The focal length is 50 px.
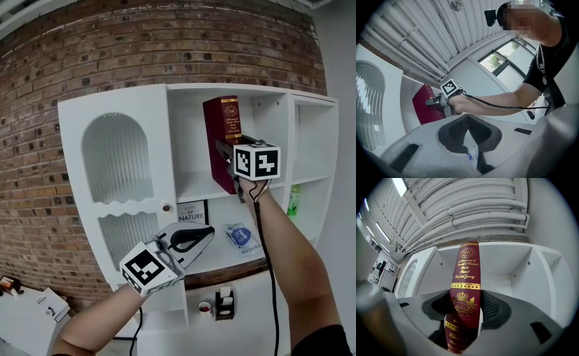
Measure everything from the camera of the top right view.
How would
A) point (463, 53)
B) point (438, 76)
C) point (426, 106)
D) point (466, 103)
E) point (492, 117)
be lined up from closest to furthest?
point (466, 103) < point (426, 106) < point (492, 117) < point (438, 76) < point (463, 53)

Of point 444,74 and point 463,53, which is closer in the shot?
point 444,74

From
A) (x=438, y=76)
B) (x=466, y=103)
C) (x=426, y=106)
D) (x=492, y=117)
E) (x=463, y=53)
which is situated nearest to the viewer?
(x=466, y=103)

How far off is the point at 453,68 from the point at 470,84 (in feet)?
2.273

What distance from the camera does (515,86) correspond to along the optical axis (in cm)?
115.2

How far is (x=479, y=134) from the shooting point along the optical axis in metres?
0.071

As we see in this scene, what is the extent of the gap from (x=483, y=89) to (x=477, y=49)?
122.6cm

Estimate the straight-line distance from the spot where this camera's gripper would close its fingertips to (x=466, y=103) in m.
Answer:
0.091

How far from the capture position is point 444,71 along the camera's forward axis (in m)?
1.150

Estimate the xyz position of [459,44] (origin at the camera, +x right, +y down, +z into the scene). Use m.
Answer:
(-0.209, -1.120, 1.109)

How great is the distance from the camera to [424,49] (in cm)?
49.7

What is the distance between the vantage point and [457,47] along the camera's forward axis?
1.158 metres

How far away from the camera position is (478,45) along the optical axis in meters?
1.255

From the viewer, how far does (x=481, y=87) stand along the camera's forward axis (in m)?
1.052

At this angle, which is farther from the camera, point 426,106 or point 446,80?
point 446,80

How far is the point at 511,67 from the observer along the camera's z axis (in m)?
1.302

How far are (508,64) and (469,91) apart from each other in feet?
4.952

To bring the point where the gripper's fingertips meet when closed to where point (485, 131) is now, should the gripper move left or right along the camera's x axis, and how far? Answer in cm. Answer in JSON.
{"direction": "right", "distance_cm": 1.7}

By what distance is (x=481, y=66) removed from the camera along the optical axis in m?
1.183

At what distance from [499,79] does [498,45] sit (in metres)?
1.476

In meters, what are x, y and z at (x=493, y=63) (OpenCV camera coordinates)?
(0.819, -0.801, 1.498)

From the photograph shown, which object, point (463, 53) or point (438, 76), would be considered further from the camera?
point (463, 53)

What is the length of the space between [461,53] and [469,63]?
0.384m

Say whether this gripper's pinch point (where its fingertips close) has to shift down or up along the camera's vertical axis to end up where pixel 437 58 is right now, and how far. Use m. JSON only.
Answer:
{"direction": "up", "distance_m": 0.551}

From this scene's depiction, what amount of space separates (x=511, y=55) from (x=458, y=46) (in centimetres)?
189.6

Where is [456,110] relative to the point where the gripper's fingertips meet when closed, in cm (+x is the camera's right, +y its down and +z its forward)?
(-5.1, 3.5, 9.0)

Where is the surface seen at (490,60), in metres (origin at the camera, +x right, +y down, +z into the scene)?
(0.747, -0.938, 1.555)
